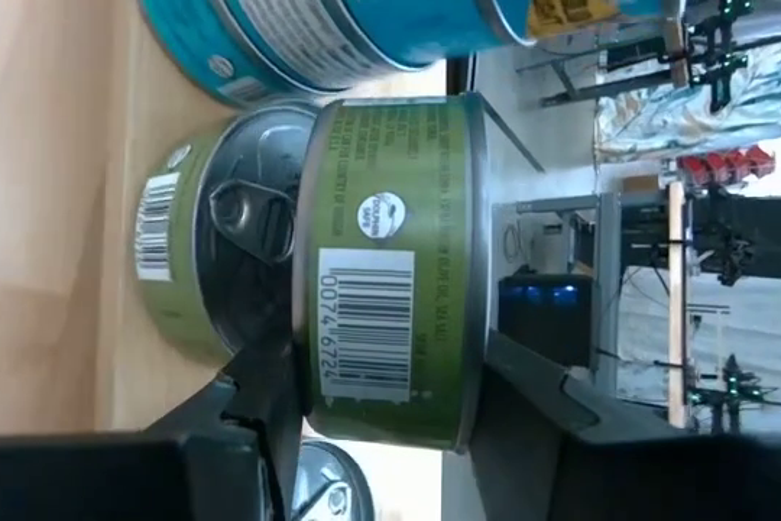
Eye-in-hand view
1. Does the green tin at column 391, row 261 measure less than 2 centimetres from side to side?
No.
2. Tell me how long the green tin at column 391, row 261 is, end to end. Round it.
7 centimetres.
3. How far into the scene is the green tin at column 391, row 261, counting from the camera? Round it.
8 centimetres.
